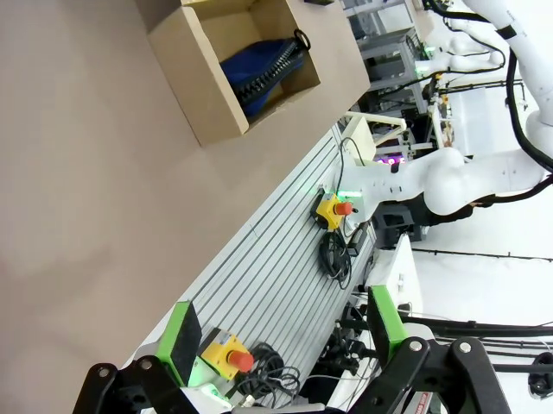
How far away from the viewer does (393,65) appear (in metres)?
2.196

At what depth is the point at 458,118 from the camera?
228.2cm

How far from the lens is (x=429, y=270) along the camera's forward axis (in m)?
2.850

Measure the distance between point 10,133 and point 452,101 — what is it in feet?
9.633

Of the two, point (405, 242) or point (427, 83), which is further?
point (427, 83)

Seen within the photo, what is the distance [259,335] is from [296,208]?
13.50 inches

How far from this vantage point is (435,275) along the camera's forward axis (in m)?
2.763

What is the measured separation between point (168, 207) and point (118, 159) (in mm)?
91

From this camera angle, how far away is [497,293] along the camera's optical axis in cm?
226.8

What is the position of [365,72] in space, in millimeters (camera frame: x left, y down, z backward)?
(-276, -440, -892)

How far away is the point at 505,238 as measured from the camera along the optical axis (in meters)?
2.535

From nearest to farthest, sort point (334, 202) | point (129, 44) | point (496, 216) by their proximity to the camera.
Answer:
point (129, 44)
point (334, 202)
point (496, 216)

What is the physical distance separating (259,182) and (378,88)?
2.252m

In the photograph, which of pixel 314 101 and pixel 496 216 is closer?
pixel 314 101

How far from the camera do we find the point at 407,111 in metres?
2.512

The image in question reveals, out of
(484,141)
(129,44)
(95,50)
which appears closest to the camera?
(95,50)

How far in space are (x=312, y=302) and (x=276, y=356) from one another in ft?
0.723

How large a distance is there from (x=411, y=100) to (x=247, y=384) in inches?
101.34

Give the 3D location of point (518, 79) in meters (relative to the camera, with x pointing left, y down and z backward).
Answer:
(-2.090, -1.148, -1.968)

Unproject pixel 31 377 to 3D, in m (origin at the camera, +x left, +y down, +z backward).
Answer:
(0.266, 0.180, -0.229)

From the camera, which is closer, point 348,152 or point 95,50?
point 95,50

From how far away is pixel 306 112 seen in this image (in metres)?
0.636

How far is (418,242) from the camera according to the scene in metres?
3.124
